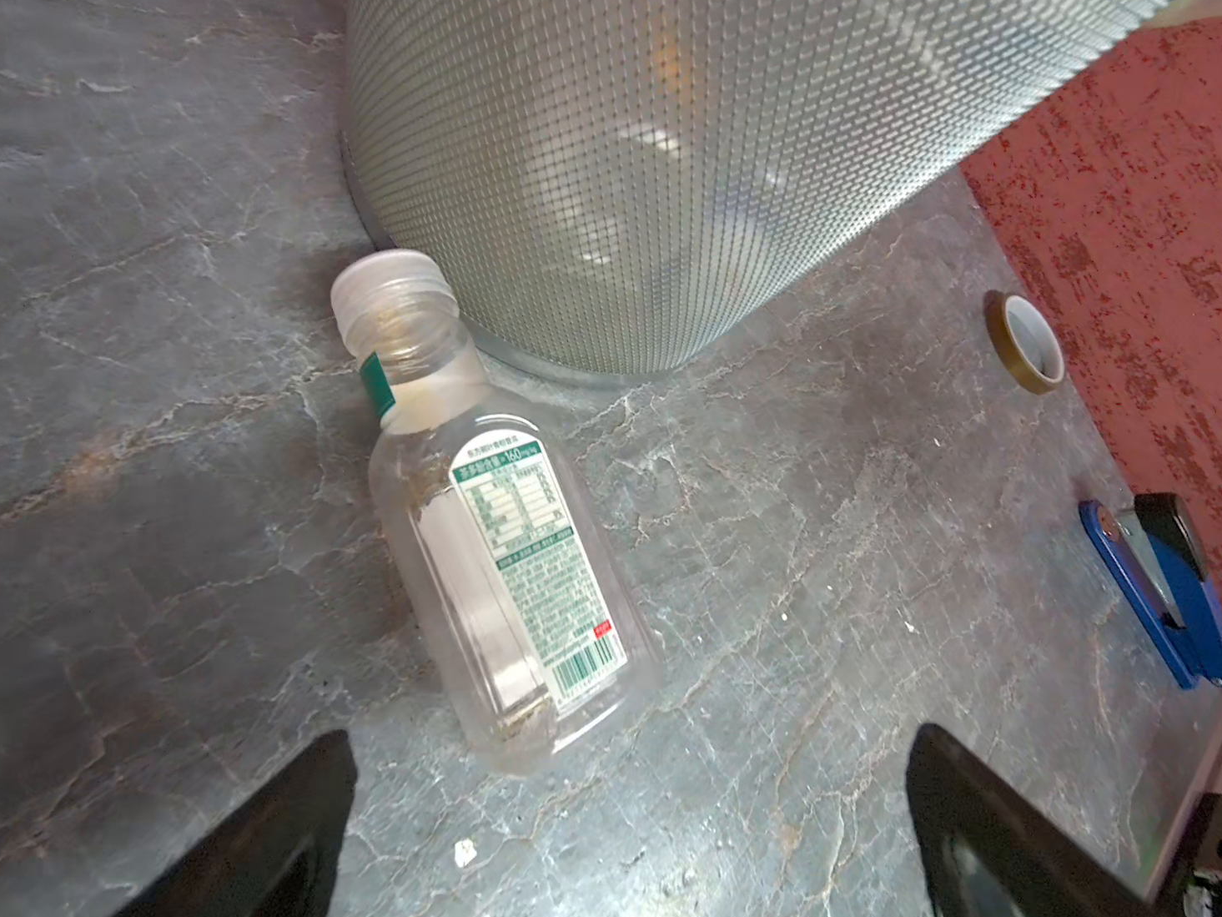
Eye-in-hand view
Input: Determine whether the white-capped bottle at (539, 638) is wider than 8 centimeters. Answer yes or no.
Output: no
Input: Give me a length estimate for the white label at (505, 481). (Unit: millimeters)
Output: roughly 78 millimeters
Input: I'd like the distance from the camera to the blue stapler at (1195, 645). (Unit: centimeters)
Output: roughly 44 centimeters
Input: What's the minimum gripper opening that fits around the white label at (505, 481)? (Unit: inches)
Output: roughly 1 inch
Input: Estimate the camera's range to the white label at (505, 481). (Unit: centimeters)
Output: roughly 17 centimeters
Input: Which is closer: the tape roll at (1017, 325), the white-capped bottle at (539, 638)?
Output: the white-capped bottle
